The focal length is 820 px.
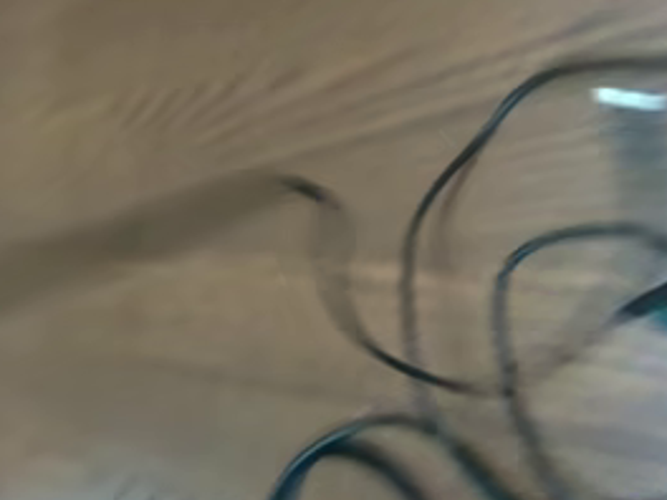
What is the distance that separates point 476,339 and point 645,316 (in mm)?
85

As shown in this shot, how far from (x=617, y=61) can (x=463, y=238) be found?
0.372 ft

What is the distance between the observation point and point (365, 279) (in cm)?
47.0

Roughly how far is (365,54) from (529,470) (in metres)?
0.241

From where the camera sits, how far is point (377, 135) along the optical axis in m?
0.466

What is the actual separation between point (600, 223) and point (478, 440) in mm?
125

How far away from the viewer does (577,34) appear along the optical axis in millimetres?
398

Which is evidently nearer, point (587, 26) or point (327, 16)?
point (587, 26)

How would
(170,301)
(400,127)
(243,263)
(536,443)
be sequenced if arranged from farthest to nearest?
(170,301) → (243,263) → (400,127) → (536,443)

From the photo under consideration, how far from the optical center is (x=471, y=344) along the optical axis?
42.9cm

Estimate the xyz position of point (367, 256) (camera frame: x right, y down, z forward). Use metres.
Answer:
(0.018, 0.003, 0.469)

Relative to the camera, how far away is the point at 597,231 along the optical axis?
1.283 feet

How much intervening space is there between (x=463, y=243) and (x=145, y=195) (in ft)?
0.845

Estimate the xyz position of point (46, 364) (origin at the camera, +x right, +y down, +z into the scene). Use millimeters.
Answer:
(-235, 94, 657)

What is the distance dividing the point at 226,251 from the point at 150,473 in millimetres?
173

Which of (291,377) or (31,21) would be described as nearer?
(291,377)

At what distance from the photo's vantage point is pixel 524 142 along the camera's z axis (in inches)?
16.26

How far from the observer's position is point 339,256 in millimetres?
480

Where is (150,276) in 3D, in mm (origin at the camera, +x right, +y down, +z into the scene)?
(-133, 19, 582)

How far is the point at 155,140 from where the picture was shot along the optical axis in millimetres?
582

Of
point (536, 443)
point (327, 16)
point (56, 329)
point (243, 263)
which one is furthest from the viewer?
point (56, 329)

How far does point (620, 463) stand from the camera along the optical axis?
384 millimetres

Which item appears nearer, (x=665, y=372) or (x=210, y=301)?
(x=665, y=372)
